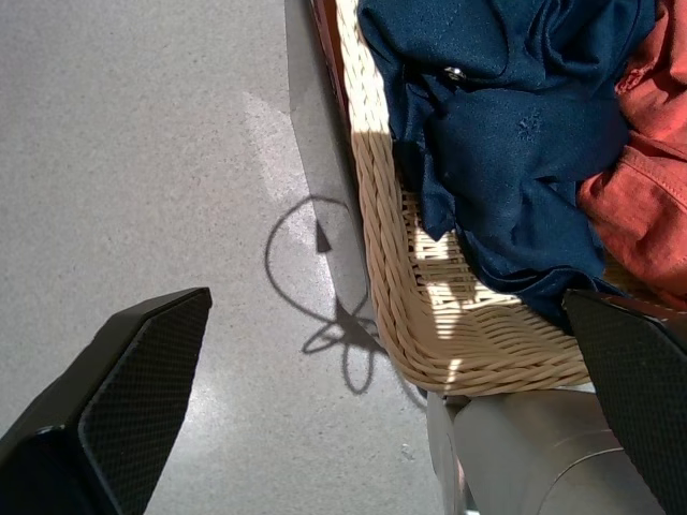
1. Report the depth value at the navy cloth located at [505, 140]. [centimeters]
17.8cm
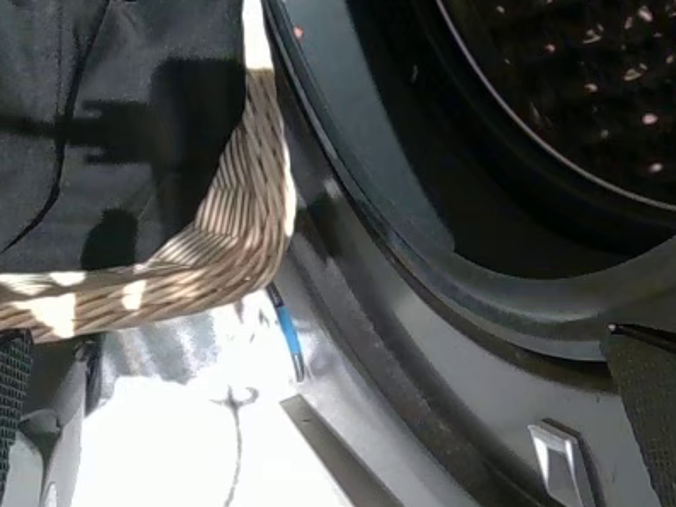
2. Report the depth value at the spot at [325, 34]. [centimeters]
29.5cm
